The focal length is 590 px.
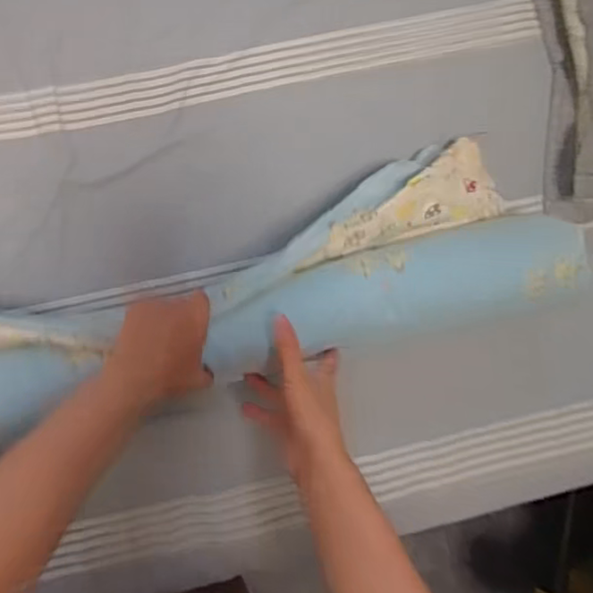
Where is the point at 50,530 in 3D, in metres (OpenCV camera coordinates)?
(-0.159, 0.143, 0.393)

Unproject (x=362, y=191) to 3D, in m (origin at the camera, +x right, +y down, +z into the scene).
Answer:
(0.063, -0.112, 0.620)

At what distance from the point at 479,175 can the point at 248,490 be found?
43.5 cm

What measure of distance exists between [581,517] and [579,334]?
35.4 centimetres

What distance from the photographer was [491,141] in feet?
2.395

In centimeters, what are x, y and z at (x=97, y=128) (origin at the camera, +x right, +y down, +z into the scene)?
(-22.1, -18.4, 60.1)

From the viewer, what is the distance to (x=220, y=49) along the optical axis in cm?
66.0

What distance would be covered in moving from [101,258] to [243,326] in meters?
0.178

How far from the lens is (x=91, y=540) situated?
66.3cm

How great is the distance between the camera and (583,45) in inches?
26.89

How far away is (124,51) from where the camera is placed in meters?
0.620

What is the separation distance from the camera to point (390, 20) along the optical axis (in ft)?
2.228

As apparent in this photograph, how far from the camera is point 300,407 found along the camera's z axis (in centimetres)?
51.5

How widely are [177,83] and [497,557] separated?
1007mm

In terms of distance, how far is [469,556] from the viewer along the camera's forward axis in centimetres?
125.5

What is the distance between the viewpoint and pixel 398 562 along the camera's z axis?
0.466 m

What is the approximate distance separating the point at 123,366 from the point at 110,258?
0.640 ft
